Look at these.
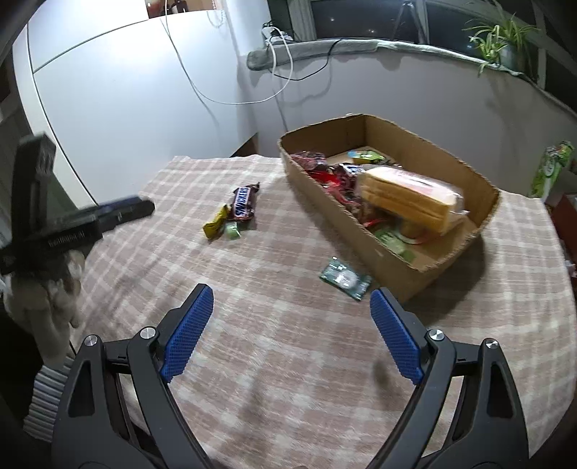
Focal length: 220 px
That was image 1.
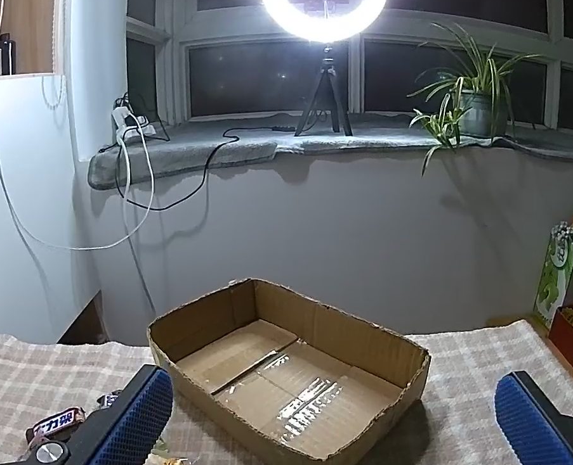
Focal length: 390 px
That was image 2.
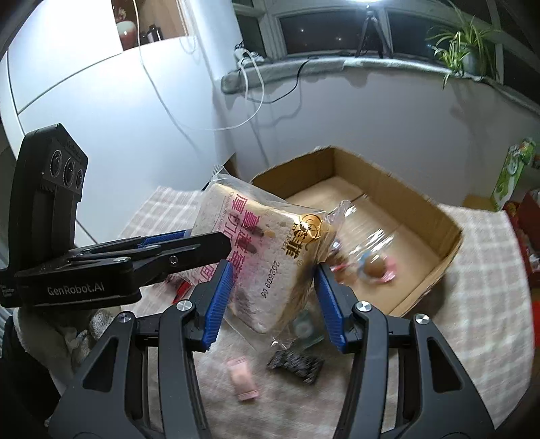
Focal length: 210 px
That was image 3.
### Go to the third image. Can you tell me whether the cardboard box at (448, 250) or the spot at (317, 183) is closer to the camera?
The cardboard box at (448, 250)

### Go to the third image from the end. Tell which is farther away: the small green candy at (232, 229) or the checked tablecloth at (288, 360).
The small green candy

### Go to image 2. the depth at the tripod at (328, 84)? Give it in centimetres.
About 78.3 centimetres

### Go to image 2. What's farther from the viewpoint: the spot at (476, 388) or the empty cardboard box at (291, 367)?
The empty cardboard box at (291, 367)

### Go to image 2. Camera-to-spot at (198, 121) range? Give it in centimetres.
About 149.6 centimetres

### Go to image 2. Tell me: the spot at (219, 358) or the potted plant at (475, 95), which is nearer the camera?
The spot at (219, 358)

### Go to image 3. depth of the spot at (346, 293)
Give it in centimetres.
About 8.4 centimetres

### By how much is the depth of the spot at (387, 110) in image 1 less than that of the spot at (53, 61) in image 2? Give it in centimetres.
11.9 centimetres

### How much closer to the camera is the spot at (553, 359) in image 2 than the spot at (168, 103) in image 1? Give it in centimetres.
6.0 centimetres

